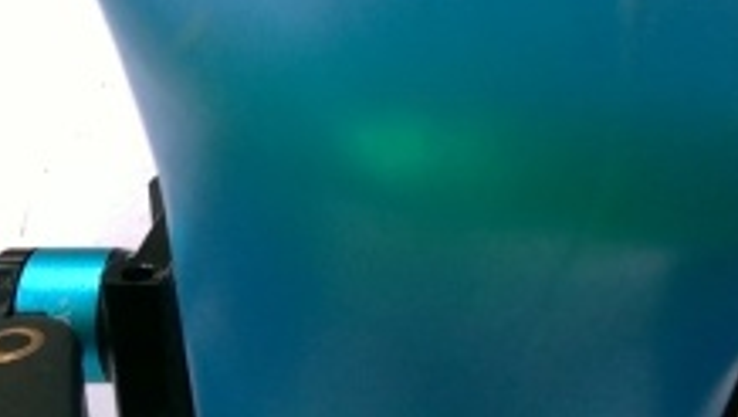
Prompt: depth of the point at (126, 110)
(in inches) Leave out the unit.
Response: 10.7

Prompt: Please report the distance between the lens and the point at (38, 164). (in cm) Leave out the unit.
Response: 24.6

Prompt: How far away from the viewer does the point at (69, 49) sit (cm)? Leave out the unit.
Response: 29.3

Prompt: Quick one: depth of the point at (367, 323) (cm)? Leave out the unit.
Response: 6.4

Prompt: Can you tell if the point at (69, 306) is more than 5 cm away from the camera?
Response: yes

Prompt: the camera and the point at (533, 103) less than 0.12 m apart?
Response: yes

